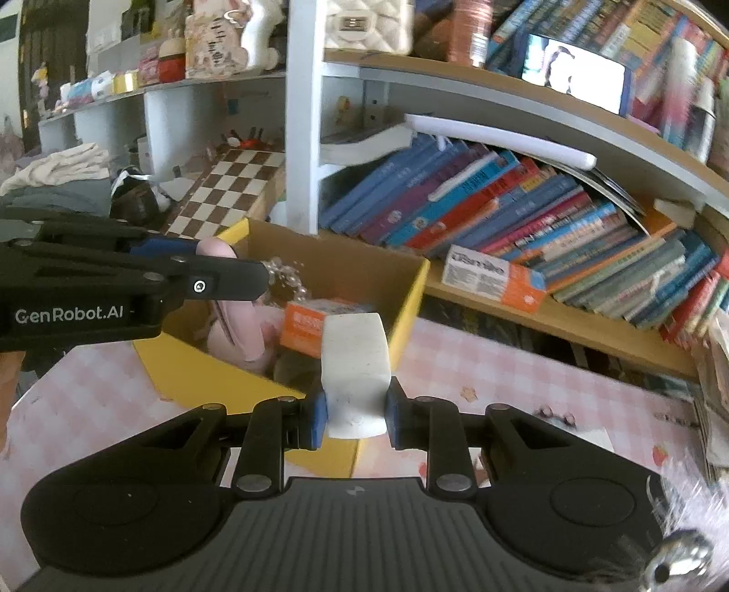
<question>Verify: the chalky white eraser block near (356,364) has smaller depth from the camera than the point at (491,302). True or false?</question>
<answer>true</answer>
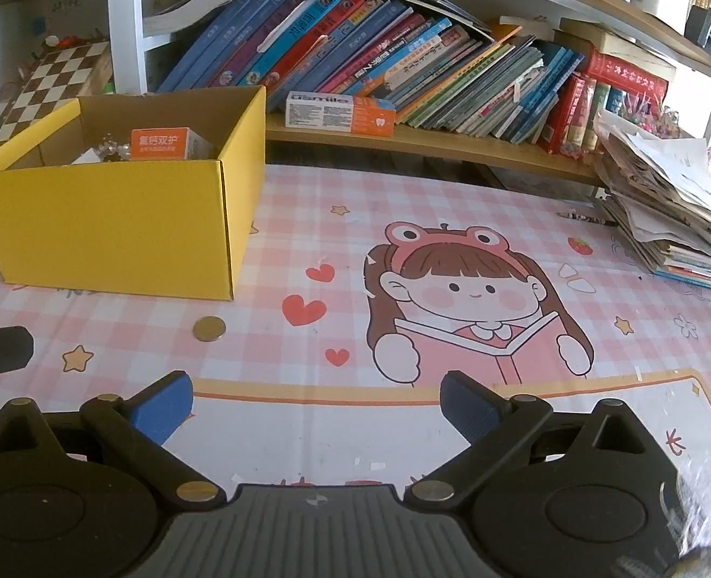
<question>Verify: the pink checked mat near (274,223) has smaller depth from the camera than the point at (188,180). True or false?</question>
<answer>false</answer>
